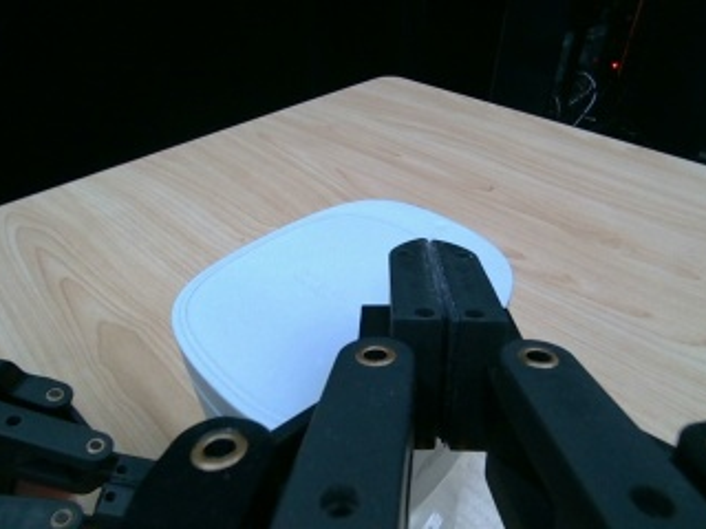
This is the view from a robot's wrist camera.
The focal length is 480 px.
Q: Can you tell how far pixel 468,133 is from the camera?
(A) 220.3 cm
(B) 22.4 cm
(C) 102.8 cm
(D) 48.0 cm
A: (D)
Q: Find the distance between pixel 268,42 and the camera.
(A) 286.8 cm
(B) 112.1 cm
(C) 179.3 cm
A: (B)
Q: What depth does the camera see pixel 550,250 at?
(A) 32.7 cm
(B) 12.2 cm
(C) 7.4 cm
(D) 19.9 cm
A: (A)
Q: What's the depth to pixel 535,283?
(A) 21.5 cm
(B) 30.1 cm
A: (B)
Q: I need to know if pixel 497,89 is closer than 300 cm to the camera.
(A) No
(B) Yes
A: (B)
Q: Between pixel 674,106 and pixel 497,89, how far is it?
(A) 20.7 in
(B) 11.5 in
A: (A)
